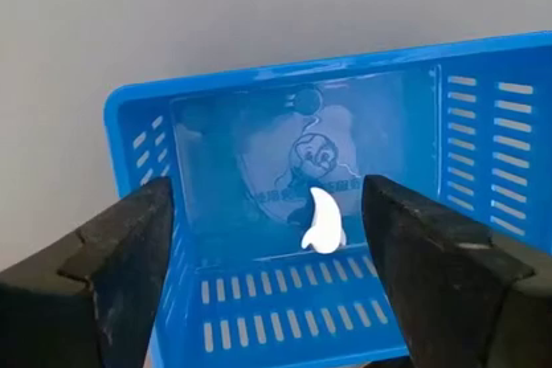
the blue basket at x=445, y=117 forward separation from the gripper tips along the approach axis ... 0.089 metres
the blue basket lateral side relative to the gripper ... right
